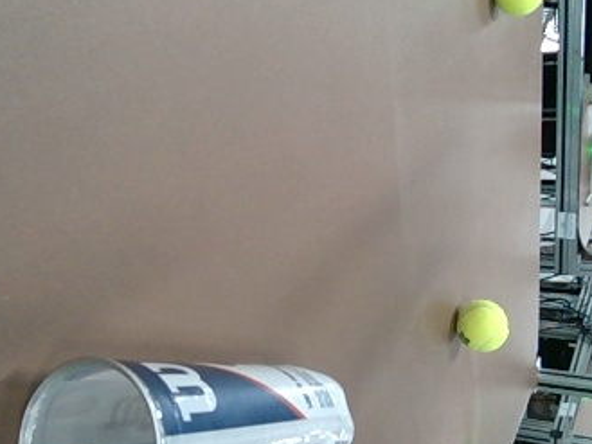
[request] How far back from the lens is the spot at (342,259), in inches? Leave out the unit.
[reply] 22.8
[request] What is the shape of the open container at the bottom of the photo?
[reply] Cylindrical
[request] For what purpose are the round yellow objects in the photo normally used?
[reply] They are normally used for playing tennis.
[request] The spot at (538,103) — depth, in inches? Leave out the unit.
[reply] 52.8
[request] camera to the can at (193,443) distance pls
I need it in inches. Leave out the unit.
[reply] 11.4
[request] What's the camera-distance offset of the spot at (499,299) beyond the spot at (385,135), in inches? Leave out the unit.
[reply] 19.2
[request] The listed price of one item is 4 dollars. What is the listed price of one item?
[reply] The listed price of one item is 4 dollars.
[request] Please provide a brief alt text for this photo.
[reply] Two yellow tennis balls and an open can rest on a plain brown surface.
